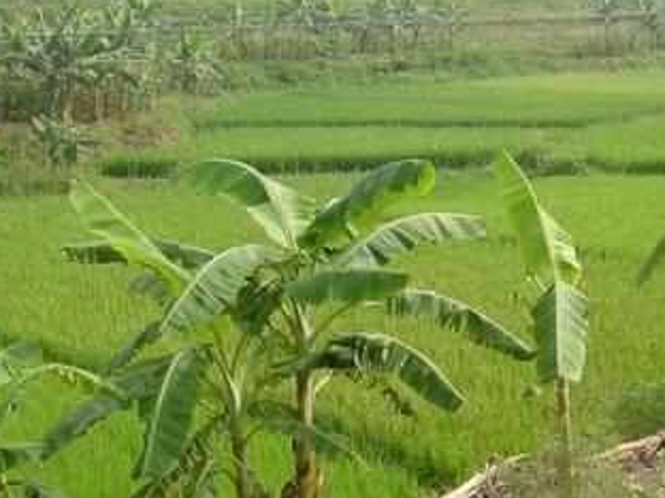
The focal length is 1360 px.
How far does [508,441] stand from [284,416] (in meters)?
2.11

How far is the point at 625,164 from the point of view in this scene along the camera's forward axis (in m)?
18.1

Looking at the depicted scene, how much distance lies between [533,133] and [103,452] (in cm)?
1461

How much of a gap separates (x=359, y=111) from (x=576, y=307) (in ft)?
62.9

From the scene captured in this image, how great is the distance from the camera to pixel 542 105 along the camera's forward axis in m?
24.8

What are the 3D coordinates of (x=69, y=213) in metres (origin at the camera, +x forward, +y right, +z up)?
(16.30, -3.09, 0.41)

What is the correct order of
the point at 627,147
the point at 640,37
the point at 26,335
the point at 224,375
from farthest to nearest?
1. the point at 640,37
2. the point at 627,147
3. the point at 26,335
4. the point at 224,375

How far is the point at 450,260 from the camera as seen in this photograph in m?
12.6

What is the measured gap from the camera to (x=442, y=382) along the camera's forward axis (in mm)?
5282

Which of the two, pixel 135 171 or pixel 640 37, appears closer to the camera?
pixel 135 171

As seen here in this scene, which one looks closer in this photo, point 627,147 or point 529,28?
point 627,147

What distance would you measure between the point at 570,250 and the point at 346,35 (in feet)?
91.9

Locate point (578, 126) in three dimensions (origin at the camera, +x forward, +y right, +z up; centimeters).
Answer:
(2214, 402, 200)

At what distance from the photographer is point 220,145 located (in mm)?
20684

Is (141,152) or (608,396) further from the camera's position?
(141,152)

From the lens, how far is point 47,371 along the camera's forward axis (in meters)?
4.85

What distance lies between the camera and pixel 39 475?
23.0 ft

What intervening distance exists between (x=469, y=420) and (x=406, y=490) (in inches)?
41.9

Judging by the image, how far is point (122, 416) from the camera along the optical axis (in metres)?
8.04

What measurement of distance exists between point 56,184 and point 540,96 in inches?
437

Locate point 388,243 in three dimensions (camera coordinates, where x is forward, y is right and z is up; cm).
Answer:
(536, 22, 2)

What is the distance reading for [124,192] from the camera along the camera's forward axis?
17636 millimetres

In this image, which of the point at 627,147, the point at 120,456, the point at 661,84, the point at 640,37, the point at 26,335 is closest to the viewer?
the point at 120,456
